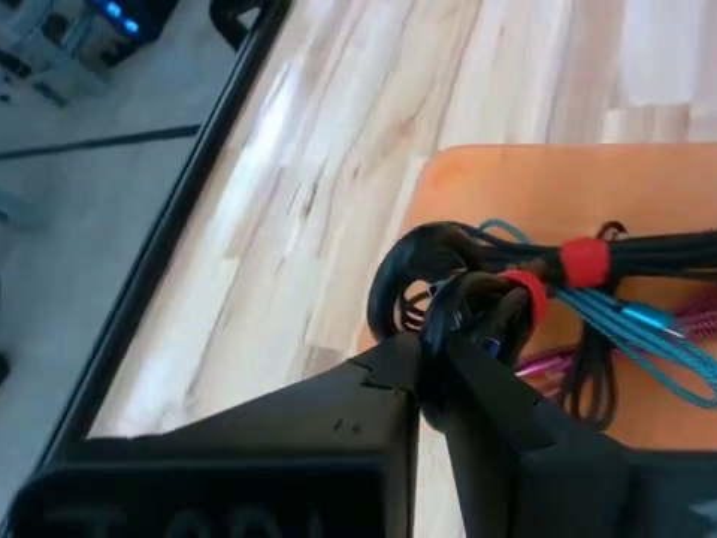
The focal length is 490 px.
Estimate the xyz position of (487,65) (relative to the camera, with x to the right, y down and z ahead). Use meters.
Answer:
(0.098, -0.153, 0.360)

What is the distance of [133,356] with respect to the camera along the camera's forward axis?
430 mm

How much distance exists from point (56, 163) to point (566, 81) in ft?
11.605

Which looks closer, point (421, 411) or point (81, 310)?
point (421, 411)

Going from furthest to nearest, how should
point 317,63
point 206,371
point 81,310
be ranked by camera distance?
point 81,310 → point 317,63 → point 206,371

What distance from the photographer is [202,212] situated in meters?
0.471

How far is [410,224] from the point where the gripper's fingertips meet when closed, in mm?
153

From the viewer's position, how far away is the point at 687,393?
199 millimetres

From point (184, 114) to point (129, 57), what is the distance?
1192 mm

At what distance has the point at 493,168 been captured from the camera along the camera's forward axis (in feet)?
0.799

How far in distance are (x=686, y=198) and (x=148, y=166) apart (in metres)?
2.623

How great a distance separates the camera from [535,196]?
0.242m

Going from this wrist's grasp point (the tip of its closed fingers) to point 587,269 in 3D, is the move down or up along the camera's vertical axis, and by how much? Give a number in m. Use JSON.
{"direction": "up", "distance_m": 0.020}

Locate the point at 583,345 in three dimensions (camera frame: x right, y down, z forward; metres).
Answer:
(0.105, 0.036, 0.219)

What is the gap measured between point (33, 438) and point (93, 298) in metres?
0.604

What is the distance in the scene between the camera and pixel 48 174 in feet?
10.253

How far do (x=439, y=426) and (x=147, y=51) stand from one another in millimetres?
3689

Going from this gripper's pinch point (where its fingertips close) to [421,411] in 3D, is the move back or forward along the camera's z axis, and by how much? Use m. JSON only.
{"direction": "back", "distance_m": 0.040}

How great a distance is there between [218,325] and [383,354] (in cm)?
32.2

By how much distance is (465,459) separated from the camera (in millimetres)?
77

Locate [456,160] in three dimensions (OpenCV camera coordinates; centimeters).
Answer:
(5.2, -5.7, 25.2)

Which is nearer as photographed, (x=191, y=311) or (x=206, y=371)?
(x=206, y=371)

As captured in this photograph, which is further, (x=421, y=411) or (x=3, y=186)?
(x=3, y=186)

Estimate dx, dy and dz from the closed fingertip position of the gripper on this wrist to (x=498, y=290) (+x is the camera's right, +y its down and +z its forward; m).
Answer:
(0.023, -0.014, 0.024)

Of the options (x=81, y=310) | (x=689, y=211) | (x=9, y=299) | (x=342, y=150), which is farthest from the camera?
(x=9, y=299)

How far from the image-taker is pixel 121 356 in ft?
1.428

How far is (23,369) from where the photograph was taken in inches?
88.30
